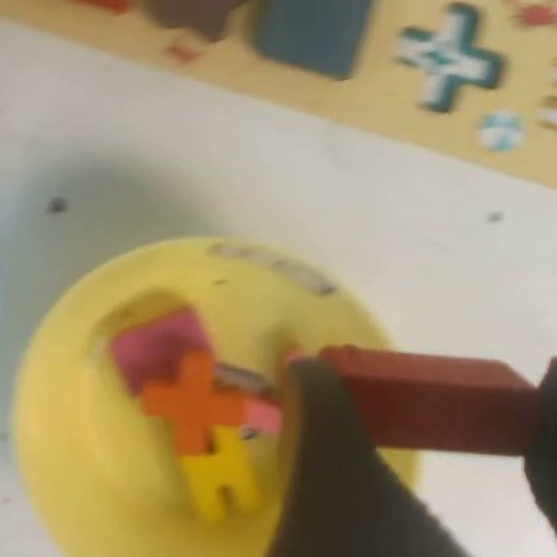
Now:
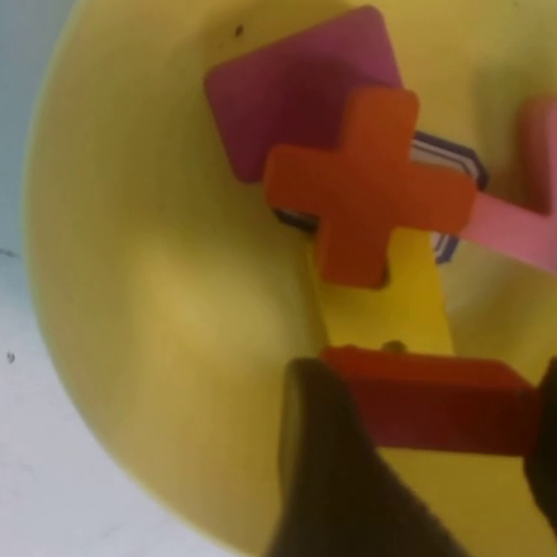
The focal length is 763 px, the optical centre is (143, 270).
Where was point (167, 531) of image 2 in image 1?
out of view
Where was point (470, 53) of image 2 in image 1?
[251, 324]
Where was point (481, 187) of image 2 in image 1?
[266, 394]
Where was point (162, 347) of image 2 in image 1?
[92, 493]
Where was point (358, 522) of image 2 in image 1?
on the gripper
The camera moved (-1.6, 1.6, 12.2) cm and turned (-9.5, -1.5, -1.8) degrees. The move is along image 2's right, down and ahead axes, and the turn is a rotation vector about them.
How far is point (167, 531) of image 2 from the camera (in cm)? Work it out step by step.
Same point in image 1: out of view, so can't triangulate
Estimated depth ≈ 18.1 cm
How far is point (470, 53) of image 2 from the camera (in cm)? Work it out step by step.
Same point in image 1: (251, 324)
Lens distortion: small
Without the rotation = (251, 324) rotated by (9.5, 1.5, 1.8) degrees = (272, 201)
Shift in x = 272 - 470 = -198 px
Pixels from centre = 272 - 143 = 129 px
Depth = (focal length · move right - pixels from centre · move ahead) / shift = (763 · (-1.6) - 129 · 12.2) / (-198) = (-1220.8 - 1573.8) / (-198) = -2794.6 / (-198) = 14.1 cm
